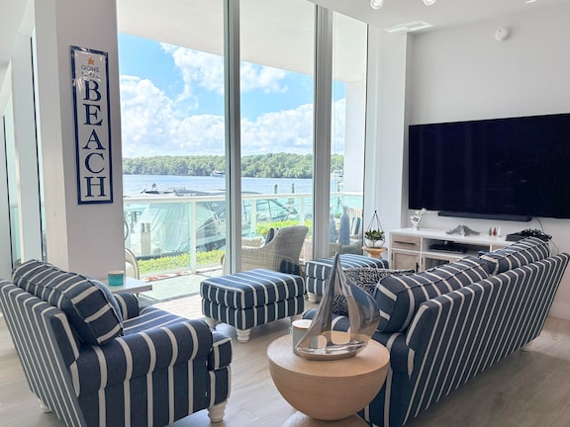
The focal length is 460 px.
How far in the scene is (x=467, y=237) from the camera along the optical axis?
453 cm

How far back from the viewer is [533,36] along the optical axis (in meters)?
4.35

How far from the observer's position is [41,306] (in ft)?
6.22

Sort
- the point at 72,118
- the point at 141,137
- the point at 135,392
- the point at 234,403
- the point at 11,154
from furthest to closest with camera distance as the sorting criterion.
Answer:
the point at 11,154 → the point at 141,137 → the point at 72,118 → the point at 234,403 → the point at 135,392

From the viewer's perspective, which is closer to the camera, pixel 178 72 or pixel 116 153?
pixel 116 153

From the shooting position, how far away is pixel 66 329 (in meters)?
1.82

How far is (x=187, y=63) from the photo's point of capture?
13.2 ft

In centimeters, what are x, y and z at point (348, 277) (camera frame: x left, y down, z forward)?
(-30, 30, 213)

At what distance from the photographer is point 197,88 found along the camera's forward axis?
410 centimetres

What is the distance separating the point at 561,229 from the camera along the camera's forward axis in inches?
167

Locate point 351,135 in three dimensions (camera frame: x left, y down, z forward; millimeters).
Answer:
(-795, -923, 5493)

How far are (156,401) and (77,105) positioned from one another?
2.09 m

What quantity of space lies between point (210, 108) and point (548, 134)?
3.08 metres

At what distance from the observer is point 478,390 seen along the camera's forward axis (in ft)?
9.00

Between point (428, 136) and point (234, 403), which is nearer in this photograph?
point (234, 403)

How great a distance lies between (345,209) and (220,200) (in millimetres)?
1818

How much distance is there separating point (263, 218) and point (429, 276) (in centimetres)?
252

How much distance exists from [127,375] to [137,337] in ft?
0.53

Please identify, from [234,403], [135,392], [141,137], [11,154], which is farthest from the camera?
[11,154]

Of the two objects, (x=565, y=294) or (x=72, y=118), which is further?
(x=565, y=294)

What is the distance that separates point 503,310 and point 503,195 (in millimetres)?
2290

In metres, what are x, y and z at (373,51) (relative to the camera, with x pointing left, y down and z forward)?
(-1.06, -1.93, 5.54)

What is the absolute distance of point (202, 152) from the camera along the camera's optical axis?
13.7ft
